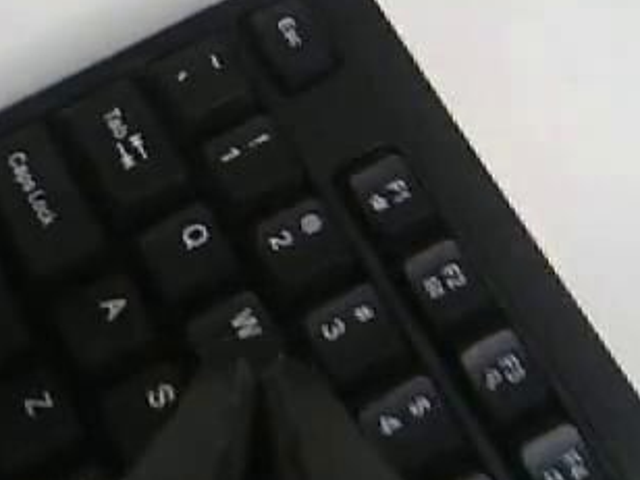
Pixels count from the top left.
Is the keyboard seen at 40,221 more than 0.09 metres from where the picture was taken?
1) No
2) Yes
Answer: 2)
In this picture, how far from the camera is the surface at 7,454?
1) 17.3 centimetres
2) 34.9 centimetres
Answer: 1)
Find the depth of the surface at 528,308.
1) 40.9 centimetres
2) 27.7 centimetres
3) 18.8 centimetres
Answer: 3)
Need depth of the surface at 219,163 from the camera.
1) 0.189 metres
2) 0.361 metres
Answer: 1)
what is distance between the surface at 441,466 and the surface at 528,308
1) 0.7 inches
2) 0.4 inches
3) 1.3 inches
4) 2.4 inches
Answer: 3)
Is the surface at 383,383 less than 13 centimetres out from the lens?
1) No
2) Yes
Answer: 1)
